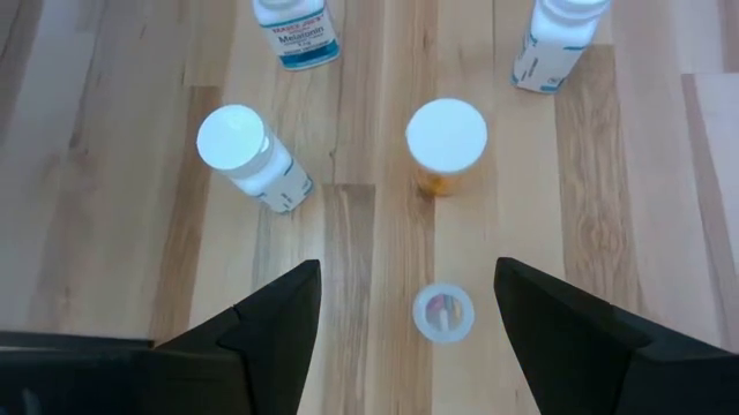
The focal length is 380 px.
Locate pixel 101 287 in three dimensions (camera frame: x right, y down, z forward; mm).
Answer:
(-209, 58, 284)

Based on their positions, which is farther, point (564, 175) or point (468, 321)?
point (564, 175)

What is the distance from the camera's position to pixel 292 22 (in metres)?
0.255

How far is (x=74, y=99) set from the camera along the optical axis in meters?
0.327

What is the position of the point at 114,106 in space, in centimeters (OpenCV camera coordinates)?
(-22.4, -9.1, 32.1)

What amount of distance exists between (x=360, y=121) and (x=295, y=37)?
3.01 inches

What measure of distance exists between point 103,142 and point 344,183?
0.213 m

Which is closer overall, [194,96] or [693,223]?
[693,223]

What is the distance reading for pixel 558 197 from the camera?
0.263 m

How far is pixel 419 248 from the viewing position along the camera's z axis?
26.6 cm

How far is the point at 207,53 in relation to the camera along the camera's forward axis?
32.2 centimetres

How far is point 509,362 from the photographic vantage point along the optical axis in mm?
243

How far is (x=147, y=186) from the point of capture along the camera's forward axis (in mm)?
300

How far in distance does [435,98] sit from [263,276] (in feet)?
0.614

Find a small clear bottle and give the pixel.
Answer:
(445, 314)

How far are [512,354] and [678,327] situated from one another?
0.107 m

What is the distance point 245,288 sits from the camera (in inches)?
10.73

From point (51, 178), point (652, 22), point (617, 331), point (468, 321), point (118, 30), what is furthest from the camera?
point (118, 30)
